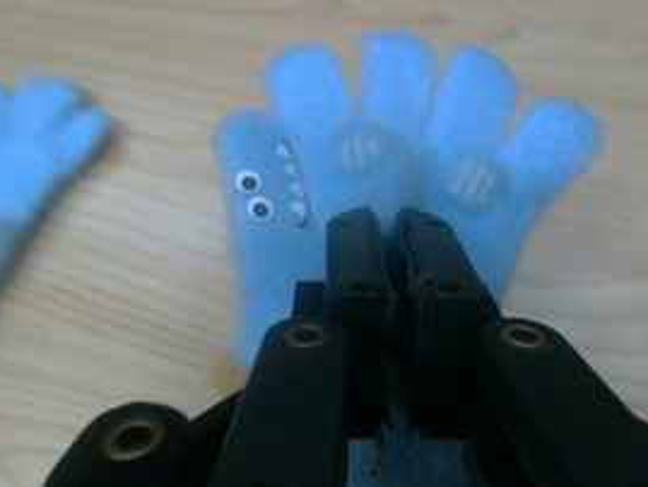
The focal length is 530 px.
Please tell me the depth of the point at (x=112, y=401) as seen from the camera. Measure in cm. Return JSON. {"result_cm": 17.7}
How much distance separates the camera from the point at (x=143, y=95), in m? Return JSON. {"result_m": 0.231}
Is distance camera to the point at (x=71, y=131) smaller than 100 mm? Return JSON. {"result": false}
